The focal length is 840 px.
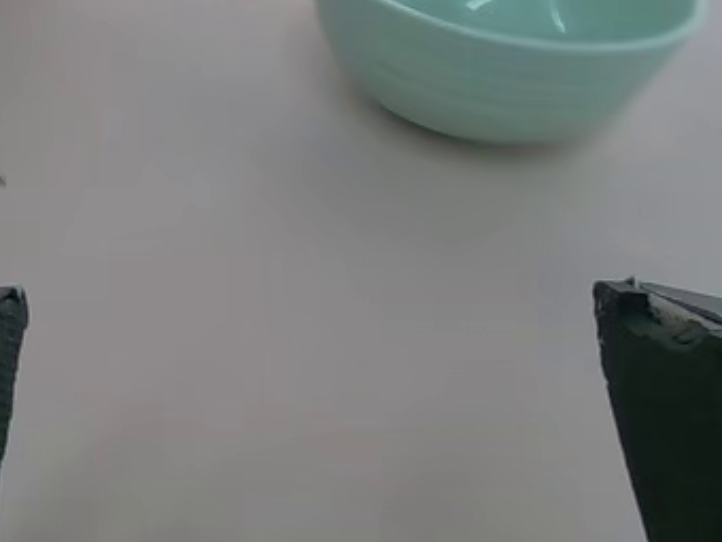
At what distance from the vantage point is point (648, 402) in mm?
95

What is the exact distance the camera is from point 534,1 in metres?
0.34

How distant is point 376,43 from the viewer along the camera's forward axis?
25.6cm

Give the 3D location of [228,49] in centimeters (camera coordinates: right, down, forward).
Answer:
(-5.2, -8.7, 32.1)

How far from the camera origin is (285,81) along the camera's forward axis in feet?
1.01

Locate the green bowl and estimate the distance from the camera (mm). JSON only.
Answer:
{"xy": [502, 9], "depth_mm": 338}

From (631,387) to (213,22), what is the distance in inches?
10.97

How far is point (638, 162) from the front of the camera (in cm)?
30.7

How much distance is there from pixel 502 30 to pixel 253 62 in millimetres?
98

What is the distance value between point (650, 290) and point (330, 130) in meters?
0.20

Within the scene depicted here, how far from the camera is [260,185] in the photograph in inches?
10.28

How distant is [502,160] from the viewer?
292mm

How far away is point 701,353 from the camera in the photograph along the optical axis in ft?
0.28

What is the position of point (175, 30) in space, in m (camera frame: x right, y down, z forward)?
(-0.074, -0.096, 0.325)
